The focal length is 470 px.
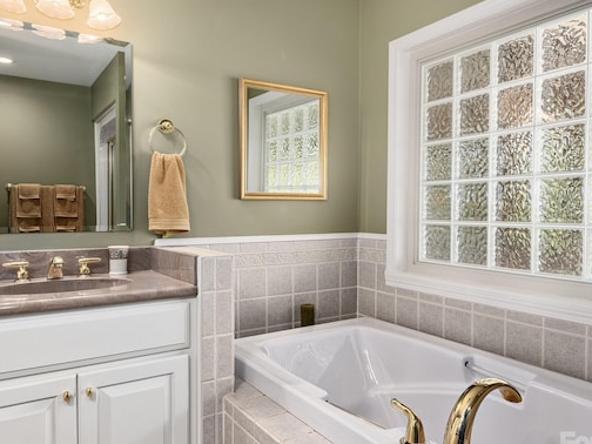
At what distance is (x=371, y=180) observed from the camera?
8.90 feet

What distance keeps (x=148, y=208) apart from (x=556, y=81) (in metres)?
1.80

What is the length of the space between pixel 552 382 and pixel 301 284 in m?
1.31

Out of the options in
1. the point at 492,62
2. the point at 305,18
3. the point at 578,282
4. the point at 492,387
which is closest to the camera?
the point at 492,387

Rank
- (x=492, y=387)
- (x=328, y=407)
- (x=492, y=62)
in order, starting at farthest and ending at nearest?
1. (x=492, y=62)
2. (x=328, y=407)
3. (x=492, y=387)

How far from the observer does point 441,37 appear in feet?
7.48

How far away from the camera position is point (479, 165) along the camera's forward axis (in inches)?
85.5

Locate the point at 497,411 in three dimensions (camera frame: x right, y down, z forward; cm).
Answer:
(75, 70, 173)

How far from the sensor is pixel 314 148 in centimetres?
262

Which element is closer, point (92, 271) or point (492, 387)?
point (492, 387)

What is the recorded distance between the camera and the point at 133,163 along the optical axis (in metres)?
2.10

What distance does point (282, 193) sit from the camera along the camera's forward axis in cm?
253

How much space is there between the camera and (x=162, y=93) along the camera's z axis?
2.16 m

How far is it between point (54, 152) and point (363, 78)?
1.72 metres

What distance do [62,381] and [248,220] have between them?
3.81ft

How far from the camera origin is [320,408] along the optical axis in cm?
144

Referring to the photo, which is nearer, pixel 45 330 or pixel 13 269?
pixel 45 330

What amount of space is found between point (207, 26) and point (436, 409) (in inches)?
81.1

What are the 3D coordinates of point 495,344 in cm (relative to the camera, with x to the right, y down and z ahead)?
(85, 53, 199)

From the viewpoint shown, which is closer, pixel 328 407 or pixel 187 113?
pixel 328 407

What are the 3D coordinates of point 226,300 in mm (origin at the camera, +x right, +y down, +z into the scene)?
(-267, 299, 1795)

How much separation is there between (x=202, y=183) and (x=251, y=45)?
0.78 meters

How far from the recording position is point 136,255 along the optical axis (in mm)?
2096
